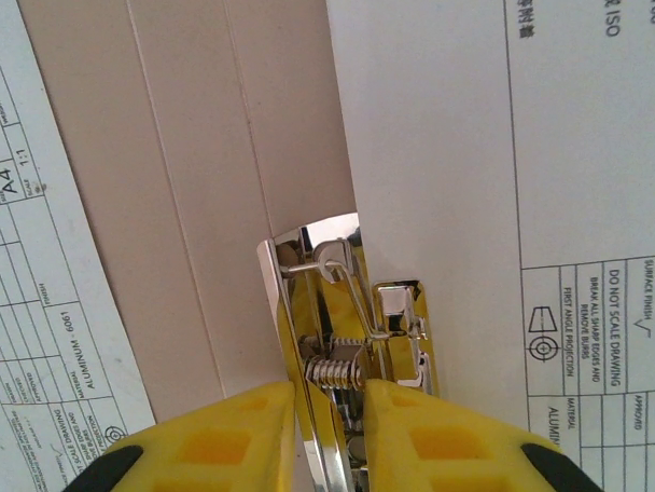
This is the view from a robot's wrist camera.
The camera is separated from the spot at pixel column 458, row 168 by 8.0 cm.
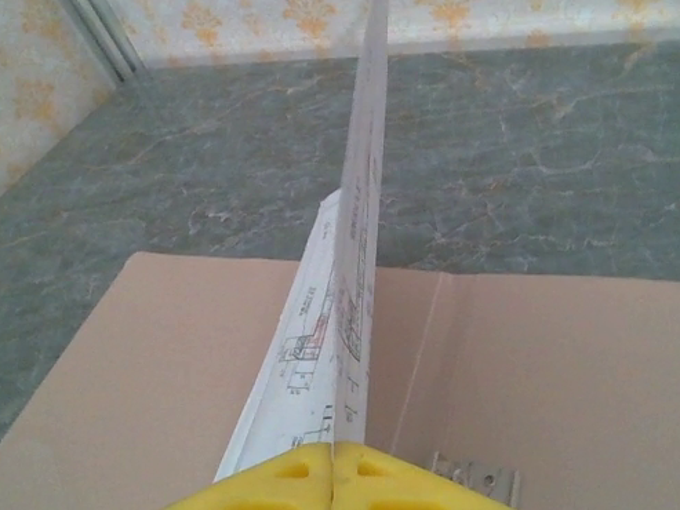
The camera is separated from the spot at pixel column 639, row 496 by 20.0 cm.
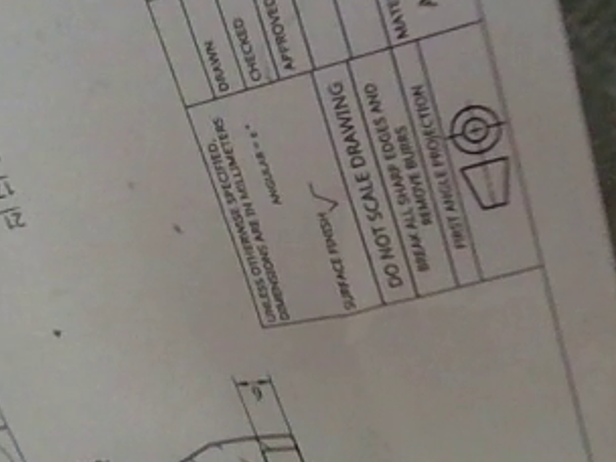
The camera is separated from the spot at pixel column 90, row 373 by 12.1 cm.
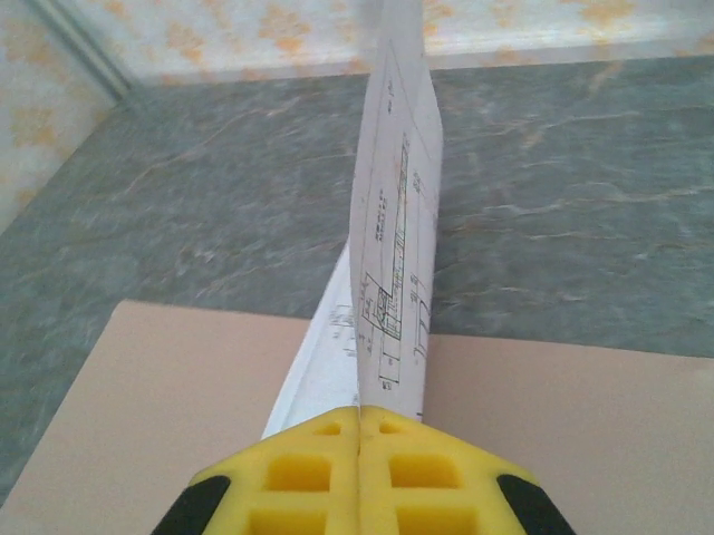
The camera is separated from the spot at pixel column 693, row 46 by 29.7 cm.
